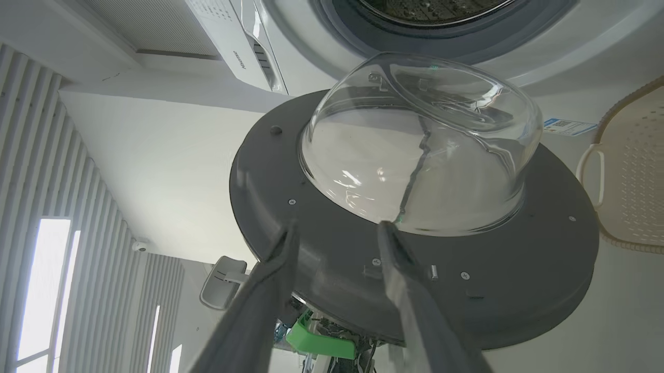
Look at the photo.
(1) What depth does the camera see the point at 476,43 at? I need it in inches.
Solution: The point at 476,43 sits about 14.7 inches away.
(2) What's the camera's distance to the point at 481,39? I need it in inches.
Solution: It's 14.5 inches away.
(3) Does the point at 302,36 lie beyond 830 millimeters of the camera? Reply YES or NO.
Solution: NO.
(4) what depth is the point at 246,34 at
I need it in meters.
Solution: The camera is 0.399 meters from the point at 246,34.
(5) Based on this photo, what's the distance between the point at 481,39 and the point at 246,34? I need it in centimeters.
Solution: 35.8 centimeters or so.
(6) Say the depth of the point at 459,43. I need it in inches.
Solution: I'd estimate 15.4 inches.
